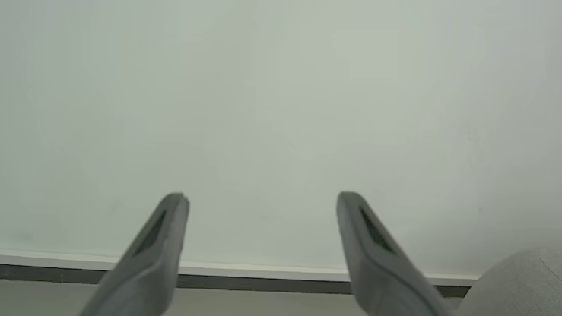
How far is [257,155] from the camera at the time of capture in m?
0.66

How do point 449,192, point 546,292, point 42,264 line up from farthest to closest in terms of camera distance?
point 449,192 > point 42,264 > point 546,292

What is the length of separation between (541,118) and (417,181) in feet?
0.86

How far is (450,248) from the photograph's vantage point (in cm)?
86.7

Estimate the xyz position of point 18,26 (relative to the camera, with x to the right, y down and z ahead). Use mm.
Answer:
(-370, -187, 497)

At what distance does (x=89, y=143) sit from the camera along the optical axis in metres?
0.59

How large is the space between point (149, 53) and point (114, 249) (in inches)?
15.06

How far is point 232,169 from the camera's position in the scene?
66.4cm

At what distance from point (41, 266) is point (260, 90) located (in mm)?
526

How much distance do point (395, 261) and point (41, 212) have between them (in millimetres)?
711

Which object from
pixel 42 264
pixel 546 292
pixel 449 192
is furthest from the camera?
pixel 449 192

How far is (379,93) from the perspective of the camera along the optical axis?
0.66 metres

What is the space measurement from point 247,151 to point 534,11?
535mm

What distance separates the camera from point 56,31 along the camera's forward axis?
51.1 cm

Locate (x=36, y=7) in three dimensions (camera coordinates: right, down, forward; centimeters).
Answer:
(-33.9, -21.1, 49.3)

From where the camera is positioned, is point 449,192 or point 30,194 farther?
point 449,192

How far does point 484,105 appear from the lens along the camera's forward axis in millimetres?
710

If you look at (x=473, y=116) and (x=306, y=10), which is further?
(x=473, y=116)

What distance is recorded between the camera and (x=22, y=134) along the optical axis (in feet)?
1.83

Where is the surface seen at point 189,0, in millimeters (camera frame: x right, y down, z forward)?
(-131, -227, 533)

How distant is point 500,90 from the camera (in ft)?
2.30

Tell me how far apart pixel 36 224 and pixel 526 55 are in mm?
926

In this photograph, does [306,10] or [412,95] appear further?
[412,95]
